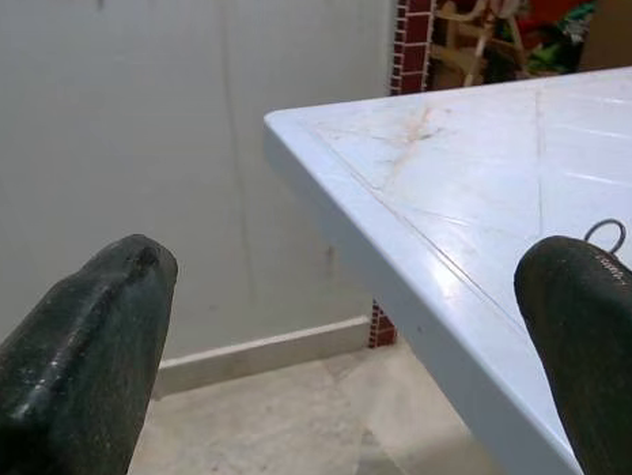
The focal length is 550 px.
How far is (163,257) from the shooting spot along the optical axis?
98 millimetres

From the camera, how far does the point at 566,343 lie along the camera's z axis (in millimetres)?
87

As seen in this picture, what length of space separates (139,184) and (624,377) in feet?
3.115

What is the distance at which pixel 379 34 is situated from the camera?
960 millimetres

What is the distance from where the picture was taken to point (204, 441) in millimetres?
1087

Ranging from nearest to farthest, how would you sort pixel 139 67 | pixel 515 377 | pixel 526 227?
pixel 515 377
pixel 526 227
pixel 139 67

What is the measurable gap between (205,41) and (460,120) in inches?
19.95

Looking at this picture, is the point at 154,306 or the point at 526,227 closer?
the point at 154,306

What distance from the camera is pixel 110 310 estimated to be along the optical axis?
0.072 meters

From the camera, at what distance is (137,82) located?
2.849 feet

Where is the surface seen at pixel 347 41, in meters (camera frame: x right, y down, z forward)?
(0.053, -0.341, 0.948)

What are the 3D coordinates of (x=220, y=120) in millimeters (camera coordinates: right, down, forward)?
(-166, -203, 940)

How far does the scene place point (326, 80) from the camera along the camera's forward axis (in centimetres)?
97.0

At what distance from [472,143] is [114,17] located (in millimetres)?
604

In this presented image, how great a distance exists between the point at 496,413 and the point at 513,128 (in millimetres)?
345

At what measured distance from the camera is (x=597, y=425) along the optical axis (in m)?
0.079

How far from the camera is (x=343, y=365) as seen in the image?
1.268 metres

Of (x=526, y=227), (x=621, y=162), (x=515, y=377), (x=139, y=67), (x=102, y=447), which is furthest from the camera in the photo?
(x=139, y=67)

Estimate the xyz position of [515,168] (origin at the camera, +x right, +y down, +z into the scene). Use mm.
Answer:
(160, -56, 443)

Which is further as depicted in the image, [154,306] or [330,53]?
[330,53]

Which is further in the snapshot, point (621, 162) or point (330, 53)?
point (330, 53)

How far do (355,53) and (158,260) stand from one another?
93.3 cm
